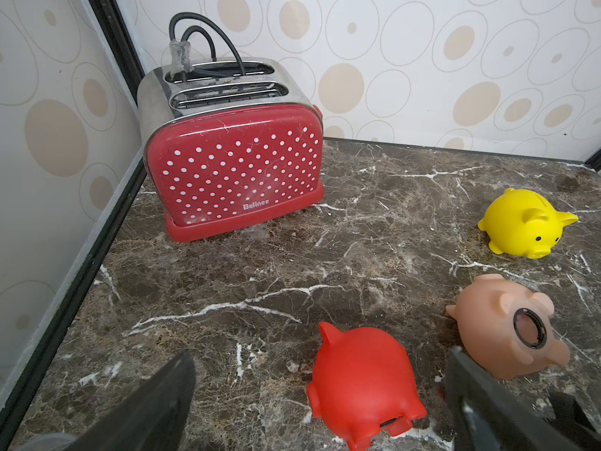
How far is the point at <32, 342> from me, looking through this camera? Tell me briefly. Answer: Looks like 0.383 m.
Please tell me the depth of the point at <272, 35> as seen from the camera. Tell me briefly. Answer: Its depth is about 0.503 m.
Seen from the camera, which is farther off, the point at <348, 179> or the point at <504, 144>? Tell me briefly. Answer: I think the point at <504, 144>.
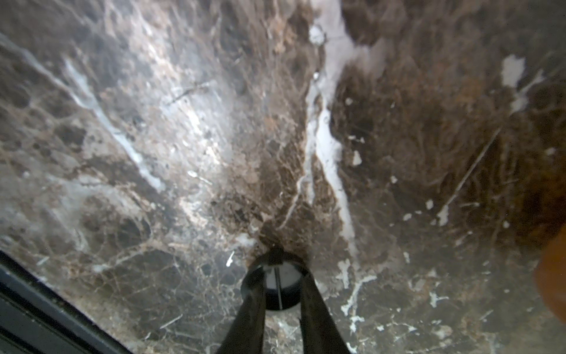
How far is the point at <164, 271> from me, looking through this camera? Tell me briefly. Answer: Looks like 0.099 m.
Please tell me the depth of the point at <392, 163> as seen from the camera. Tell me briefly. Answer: Its depth is about 0.080 m.
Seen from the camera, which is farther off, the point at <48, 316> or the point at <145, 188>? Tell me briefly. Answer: I think the point at <48, 316>.
